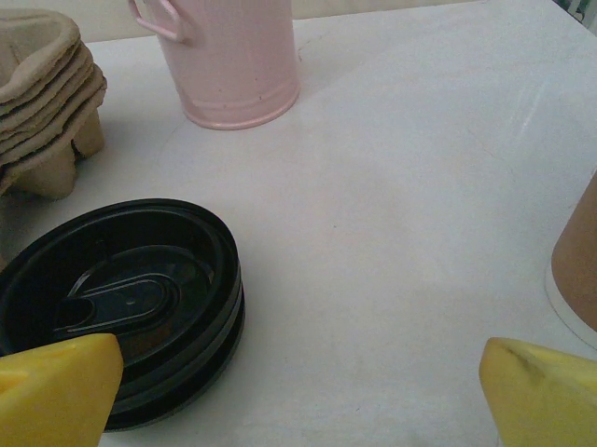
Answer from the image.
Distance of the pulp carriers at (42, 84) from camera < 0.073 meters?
No.

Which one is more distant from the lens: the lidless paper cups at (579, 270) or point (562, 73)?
Point (562, 73).

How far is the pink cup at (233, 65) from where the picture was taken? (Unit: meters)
0.223 meters.

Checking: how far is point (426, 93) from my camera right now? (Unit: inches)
10.5 inches.

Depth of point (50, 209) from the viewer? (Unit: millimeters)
223 millimeters.

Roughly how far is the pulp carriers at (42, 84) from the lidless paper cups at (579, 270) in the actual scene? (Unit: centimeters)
25.1 centimeters.

